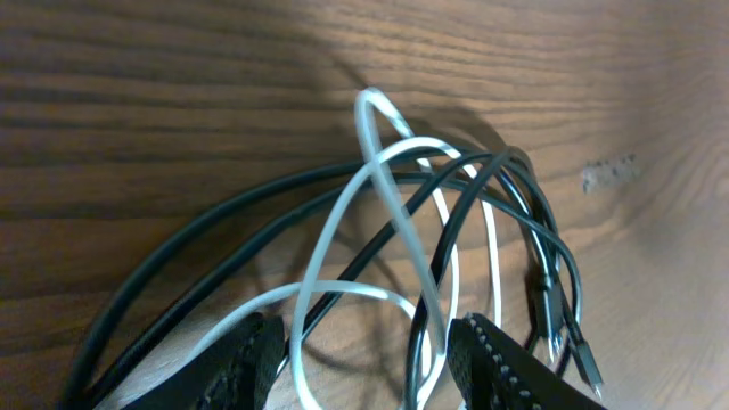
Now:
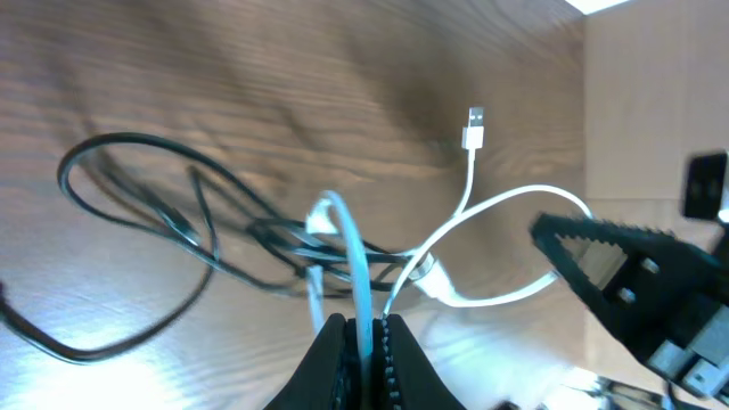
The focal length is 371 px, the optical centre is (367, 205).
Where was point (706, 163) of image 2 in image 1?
moved
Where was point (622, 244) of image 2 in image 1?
moved
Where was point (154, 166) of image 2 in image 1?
out of view
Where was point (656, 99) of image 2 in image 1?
out of view
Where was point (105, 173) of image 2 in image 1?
out of view
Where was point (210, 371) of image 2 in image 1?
out of view
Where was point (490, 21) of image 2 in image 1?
out of view
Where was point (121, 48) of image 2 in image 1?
out of view
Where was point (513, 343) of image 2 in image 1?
out of view
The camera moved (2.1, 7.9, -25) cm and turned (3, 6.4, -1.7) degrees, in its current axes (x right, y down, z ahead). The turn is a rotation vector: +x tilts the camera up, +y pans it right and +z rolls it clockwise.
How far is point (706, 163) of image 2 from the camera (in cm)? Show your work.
Match in image 1: it moved, so can't triangulate
Estimated depth ≈ 21.7 cm
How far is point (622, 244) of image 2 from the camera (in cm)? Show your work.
Match in image 1: it moved, so can't triangulate
Estimated depth ≈ 21.1 cm
